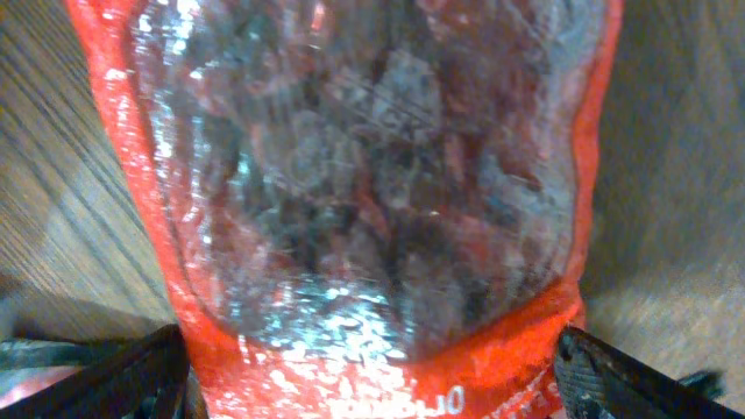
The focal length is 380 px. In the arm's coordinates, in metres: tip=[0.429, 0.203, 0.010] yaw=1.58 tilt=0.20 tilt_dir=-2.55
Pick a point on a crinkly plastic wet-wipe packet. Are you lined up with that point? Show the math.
Crinkly plastic wet-wipe packet: at (353, 135)
Spot straight below the gripper: (368, 347)
Gap right in the image ≈ -0.004 m
Gap up in the image ≈ 0.052 m
Image right, in the arm's axes = (cos(yaw), sin(yaw)) = (cos(1.58), sin(1.58)) = (-0.009, 1.000)
Image up, in the arm's axes = (-sin(yaw), cos(yaw)) = (-1.000, -0.009)
Move = gap right × image right + gap up × image up = -0.004 × (-0.009, 1.000) + 0.052 × (-1.000, -0.009) = (-0.052, -0.004) m
Goal = tip + move = (0.429, 0.203) + (-0.052, -0.004) = (0.377, 0.199) m
Distance to move = √((-0.052)² + (-0.004)²) = 0.052 m
Lined up (within 0.02 m)? 0.052 ≥ 0.02, so no
